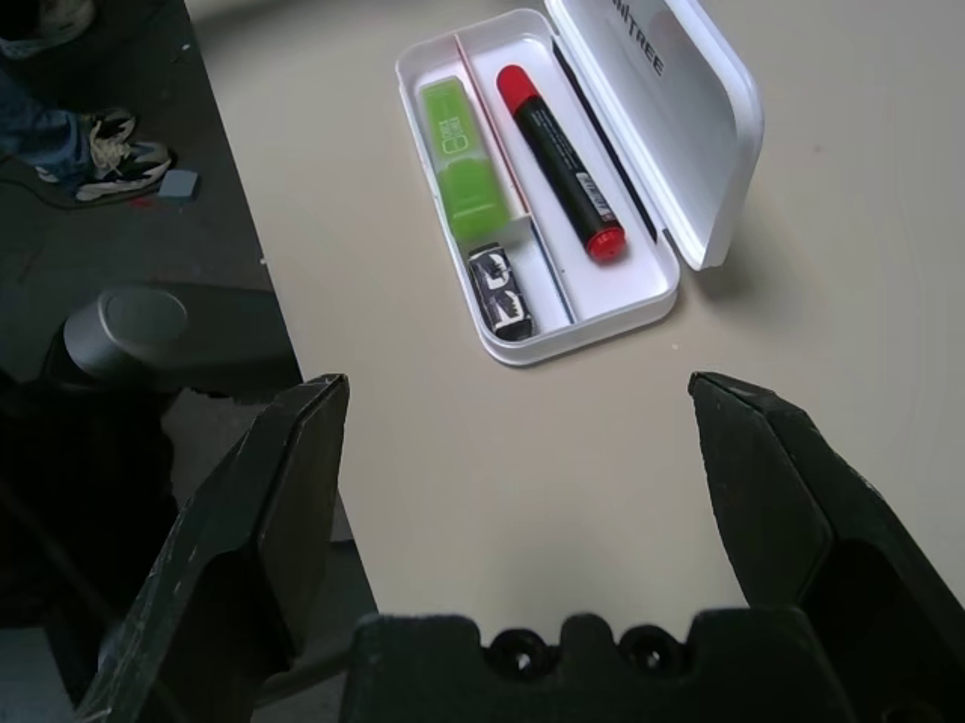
In a top-bottom mirrored copy of this photo, which side shows the case at 652,97, right or left? Return JSON.
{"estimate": "right"}
If I flick the case at 652,97 sideways toward whichever left-or-right border of the image is closest, does it go right or left? Return JSON.
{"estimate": "right"}
